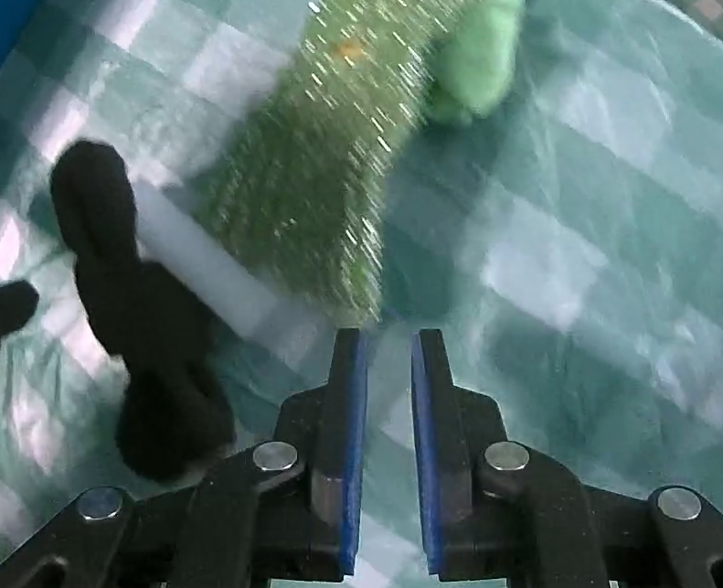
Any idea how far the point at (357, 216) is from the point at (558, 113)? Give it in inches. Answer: 3.0
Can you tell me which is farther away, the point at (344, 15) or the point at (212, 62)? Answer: point at (212, 62)
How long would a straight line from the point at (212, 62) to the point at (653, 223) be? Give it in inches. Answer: 6.7
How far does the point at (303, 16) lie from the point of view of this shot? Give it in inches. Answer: 7.4
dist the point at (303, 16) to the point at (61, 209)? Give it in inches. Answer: 4.4
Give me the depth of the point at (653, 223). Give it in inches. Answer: 6.6
